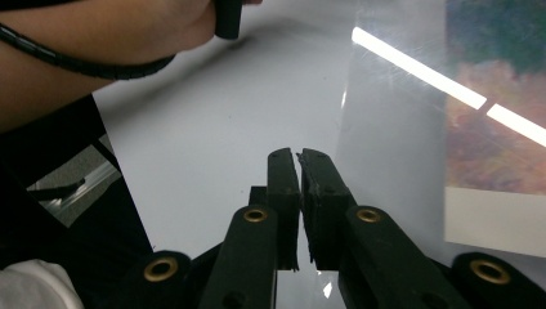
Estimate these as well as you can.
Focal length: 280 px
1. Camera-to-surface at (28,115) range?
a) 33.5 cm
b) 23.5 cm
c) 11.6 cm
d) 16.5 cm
b) 23.5 cm
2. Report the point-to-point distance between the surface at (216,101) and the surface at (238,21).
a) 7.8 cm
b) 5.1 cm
a) 7.8 cm
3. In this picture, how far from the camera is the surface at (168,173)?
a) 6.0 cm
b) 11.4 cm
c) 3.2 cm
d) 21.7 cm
d) 21.7 cm
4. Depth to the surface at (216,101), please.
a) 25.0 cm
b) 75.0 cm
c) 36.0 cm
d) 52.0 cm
a) 25.0 cm
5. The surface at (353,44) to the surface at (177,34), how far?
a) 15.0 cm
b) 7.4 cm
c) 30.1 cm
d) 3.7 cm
a) 15.0 cm
